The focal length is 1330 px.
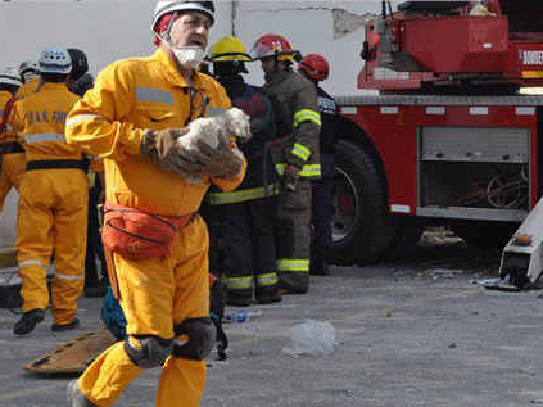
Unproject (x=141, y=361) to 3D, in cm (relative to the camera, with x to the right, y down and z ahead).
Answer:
(-51, 62, 527)

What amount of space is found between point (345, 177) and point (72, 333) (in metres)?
4.28

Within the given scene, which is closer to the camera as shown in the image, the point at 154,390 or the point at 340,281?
the point at 154,390

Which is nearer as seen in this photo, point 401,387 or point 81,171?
point 401,387

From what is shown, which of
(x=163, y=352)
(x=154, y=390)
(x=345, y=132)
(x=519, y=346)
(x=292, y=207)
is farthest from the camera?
(x=345, y=132)

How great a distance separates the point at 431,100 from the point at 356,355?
14.3ft

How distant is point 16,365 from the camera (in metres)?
7.56

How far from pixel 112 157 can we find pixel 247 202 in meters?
4.43

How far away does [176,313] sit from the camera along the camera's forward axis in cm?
544

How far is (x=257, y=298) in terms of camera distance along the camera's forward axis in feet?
32.6

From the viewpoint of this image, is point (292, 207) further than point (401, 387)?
Yes

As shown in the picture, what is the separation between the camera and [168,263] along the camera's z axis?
17.5ft

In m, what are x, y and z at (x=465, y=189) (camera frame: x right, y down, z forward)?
(1.73, -0.13, 11.86)

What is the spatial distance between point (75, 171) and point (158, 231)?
11.8ft

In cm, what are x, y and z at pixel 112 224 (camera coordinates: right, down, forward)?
(-64, 8, 534)

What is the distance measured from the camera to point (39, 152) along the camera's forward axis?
8634 millimetres

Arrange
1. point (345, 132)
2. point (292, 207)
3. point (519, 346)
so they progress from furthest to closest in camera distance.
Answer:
point (345, 132), point (292, 207), point (519, 346)

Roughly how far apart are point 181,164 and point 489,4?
6.92 m

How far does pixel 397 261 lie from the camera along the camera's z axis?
12584mm

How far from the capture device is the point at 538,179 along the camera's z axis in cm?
1115

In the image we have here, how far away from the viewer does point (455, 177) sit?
1192cm

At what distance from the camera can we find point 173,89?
18.1 ft

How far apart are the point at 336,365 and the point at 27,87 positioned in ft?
11.5
